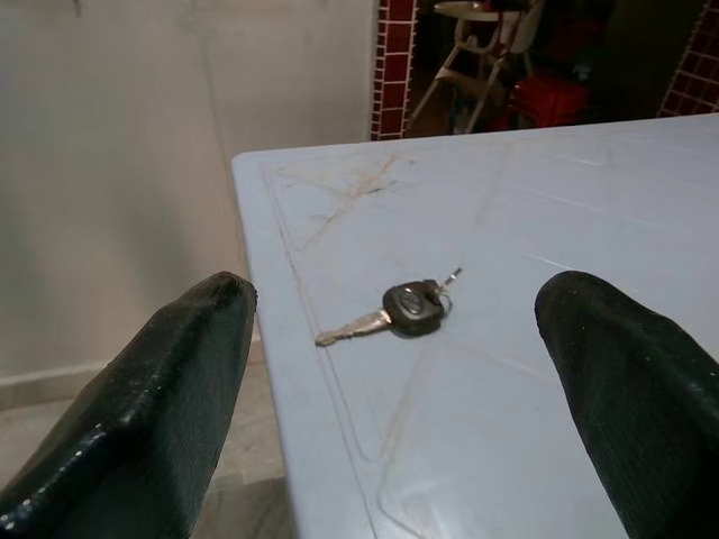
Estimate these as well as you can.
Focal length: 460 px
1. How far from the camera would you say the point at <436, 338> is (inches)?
10.4in
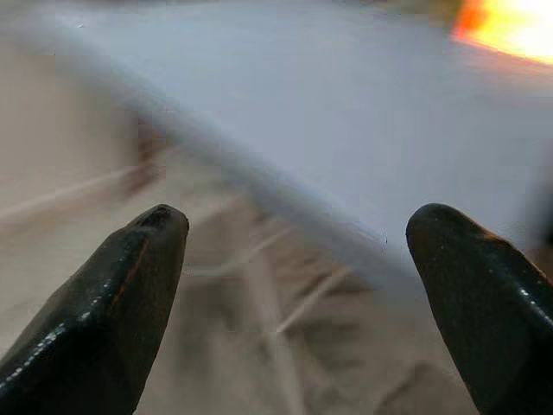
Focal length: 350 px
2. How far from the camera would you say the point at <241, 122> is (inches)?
15.2in
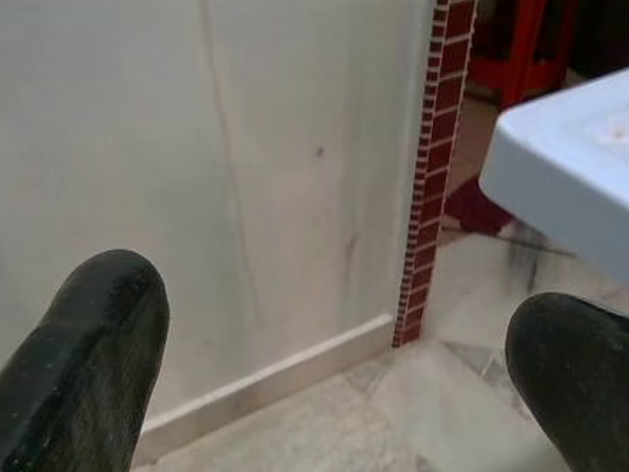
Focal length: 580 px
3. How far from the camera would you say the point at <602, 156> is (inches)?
11.9in
